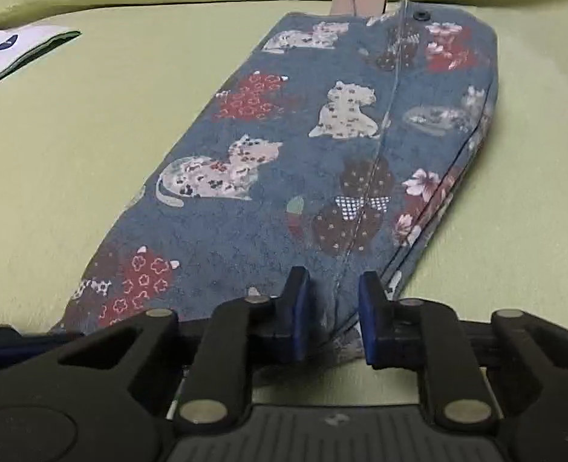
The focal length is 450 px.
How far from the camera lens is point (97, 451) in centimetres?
5.1

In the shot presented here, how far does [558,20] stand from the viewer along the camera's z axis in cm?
43.9

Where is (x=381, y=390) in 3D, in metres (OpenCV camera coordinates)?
(0.034, 0.059, 0.156)

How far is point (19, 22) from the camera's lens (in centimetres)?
63.3

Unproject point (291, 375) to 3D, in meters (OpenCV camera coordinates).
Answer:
(0.002, 0.052, 0.159)

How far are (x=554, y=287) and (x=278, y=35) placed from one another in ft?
0.78

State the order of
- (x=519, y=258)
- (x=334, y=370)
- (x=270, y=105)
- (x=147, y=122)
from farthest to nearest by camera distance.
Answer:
(x=147, y=122), (x=270, y=105), (x=519, y=258), (x=334, y=370)

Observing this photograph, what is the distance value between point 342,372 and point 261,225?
70 mm

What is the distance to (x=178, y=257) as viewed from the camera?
0.18 metres

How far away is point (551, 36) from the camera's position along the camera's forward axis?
0.41 m

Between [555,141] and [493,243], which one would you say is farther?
[555,141]

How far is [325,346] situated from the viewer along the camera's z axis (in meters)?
0.15

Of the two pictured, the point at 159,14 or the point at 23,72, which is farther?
the point at 159,14

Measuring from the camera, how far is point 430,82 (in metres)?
0.24

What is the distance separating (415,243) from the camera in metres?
0.19

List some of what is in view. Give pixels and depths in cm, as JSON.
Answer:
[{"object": "bag", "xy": [286, 159], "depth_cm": 21.6}]

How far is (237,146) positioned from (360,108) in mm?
69

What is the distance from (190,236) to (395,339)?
0.12 metres
